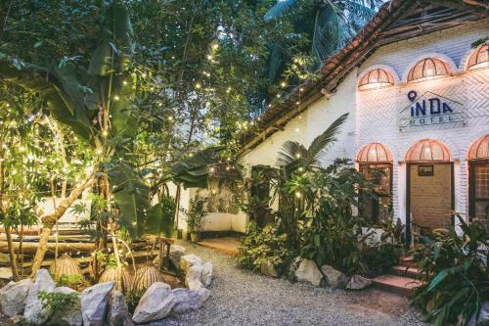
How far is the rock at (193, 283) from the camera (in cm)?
616.0
